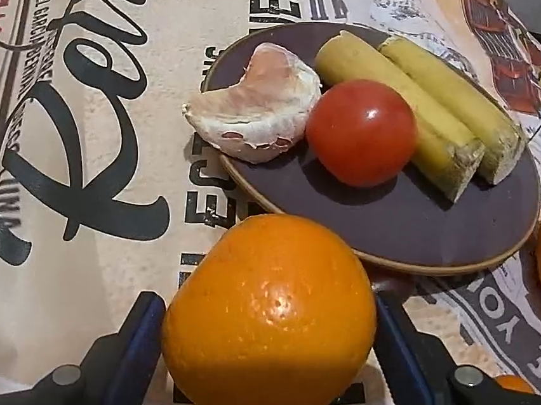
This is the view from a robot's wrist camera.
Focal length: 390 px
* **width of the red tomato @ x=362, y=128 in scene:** 1.8 in
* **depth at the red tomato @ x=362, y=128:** 5.9 in
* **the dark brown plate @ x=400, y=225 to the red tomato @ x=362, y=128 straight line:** 1.9 in
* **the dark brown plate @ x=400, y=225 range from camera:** 6.5 in
